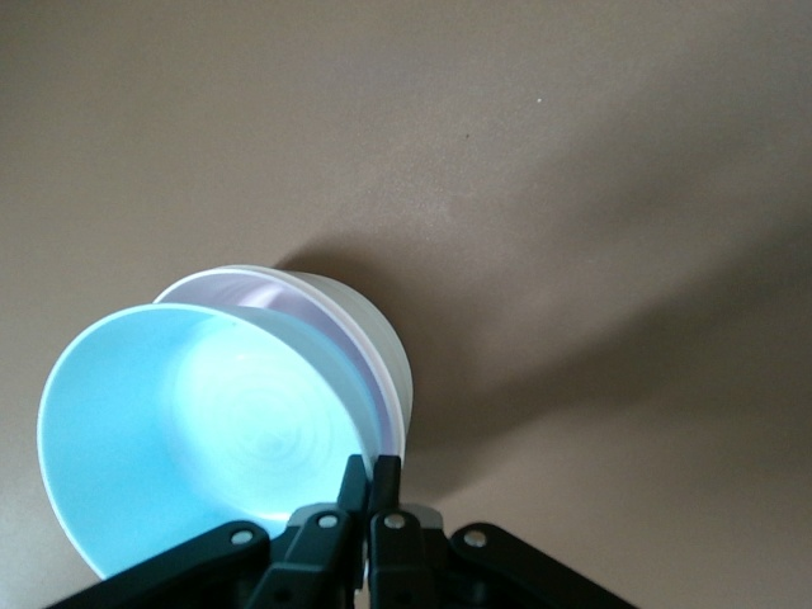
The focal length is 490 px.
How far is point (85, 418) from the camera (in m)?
0.154
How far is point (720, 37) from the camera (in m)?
0.154
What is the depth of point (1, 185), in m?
0.267
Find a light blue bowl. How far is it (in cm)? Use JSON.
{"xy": [190, 418], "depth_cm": 18.2}
